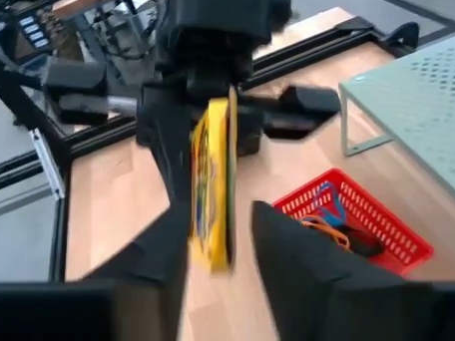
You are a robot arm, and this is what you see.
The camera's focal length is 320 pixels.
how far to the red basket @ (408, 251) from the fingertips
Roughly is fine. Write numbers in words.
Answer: fourteen inches
